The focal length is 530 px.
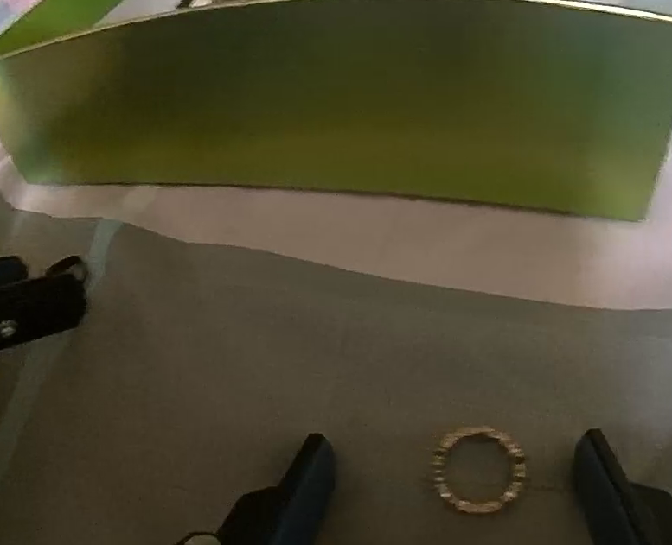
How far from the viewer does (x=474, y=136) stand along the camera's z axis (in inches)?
5.63

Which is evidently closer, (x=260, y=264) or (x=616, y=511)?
(x=616, y=511)

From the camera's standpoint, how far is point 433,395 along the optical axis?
0.129m

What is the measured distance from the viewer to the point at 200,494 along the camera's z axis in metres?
0.126

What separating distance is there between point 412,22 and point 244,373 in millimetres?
102

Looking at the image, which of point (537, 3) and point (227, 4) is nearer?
point (537, 3)

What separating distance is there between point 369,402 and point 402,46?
91 millimetres

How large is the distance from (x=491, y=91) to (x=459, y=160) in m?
0.027

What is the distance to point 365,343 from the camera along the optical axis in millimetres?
143

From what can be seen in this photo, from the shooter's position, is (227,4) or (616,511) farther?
(227,4)

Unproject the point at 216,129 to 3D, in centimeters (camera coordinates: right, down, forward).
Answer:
(-4.1, -4.7, 17.1)

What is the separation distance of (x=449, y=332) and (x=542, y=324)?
1.00 inches

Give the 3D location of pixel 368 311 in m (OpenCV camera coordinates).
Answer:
(0.009, 0.011, 0.149)

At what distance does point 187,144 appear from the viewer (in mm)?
180

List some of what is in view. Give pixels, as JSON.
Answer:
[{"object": "beaded ring", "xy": [479, 471]}]

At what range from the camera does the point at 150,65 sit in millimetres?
154

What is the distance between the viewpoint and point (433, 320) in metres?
0.143

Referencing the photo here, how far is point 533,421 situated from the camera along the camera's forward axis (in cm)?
11.9
